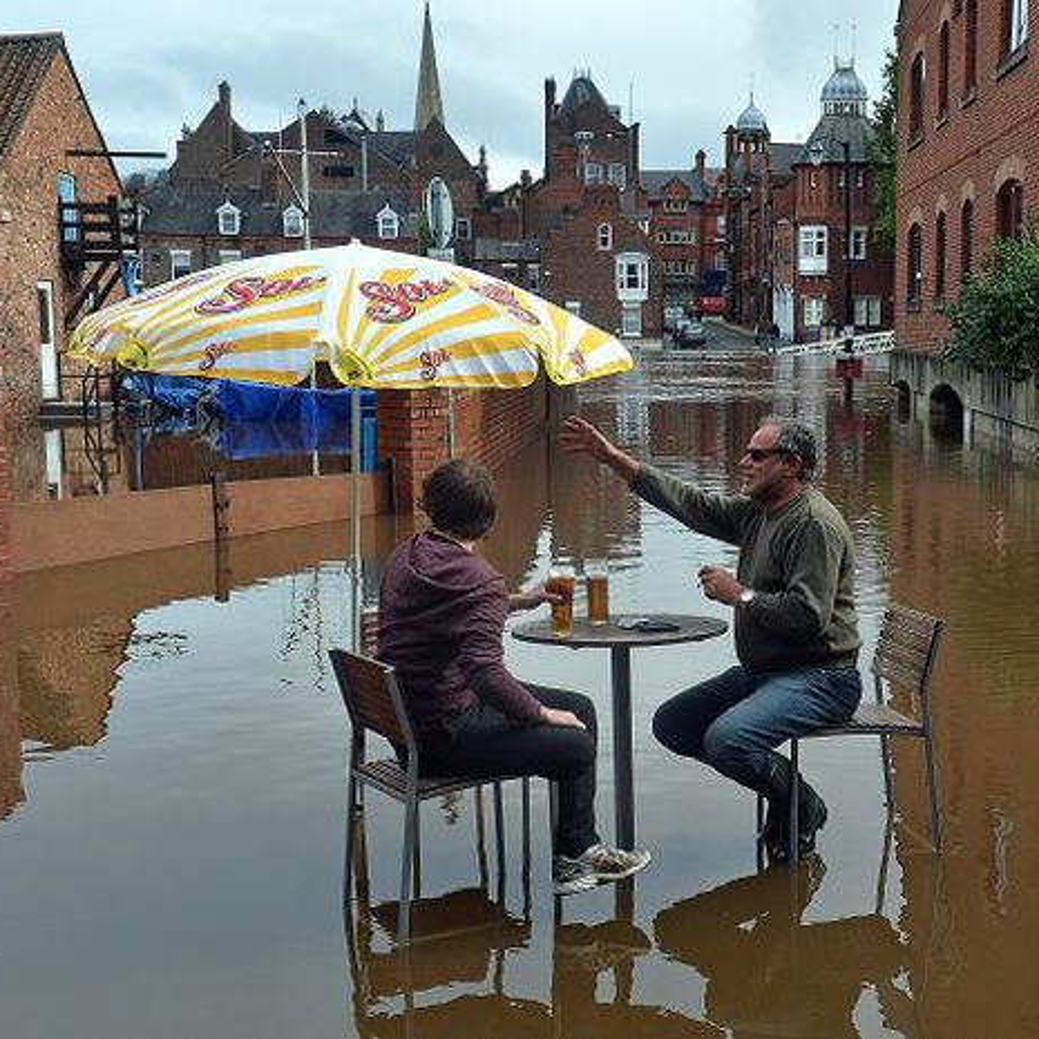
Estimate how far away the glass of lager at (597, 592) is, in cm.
575.0
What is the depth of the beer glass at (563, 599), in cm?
553.9
